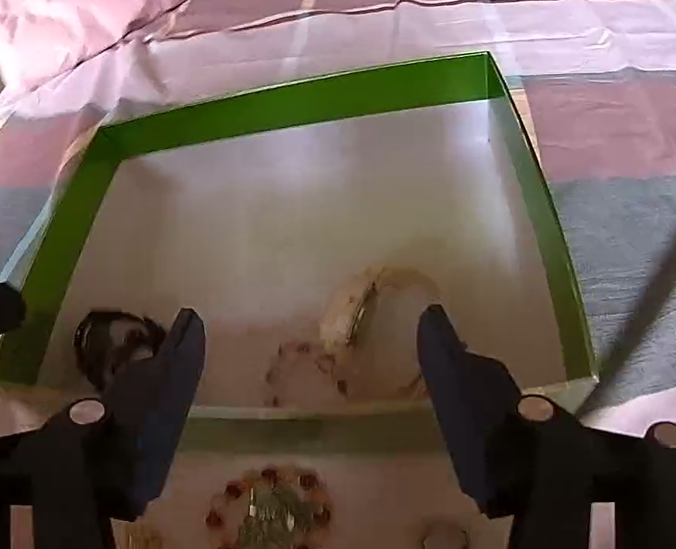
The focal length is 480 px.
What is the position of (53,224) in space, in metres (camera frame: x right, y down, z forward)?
(-0.175, -0.025, 0.259)

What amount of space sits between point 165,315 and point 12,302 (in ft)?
0.448

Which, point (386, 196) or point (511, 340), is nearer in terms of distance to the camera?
point (511, 340)

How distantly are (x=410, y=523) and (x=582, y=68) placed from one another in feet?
1.176

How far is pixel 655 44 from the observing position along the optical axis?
33.8 cm

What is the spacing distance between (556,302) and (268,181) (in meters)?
0.220

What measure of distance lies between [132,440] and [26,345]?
21.1cm

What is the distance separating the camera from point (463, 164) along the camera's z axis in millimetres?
307

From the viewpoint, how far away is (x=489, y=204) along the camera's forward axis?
0.285m

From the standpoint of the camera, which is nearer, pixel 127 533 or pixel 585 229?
pixel 127 533

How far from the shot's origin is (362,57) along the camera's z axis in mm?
416

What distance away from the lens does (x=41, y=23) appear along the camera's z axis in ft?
1.712

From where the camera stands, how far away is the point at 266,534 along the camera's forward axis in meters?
0.204

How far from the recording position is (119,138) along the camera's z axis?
1.032ft

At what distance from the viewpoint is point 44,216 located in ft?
1.248

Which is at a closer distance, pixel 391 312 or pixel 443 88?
pixel 391 312

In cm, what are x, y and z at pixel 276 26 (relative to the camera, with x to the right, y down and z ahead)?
(-6.8, -27.8, 48.9)
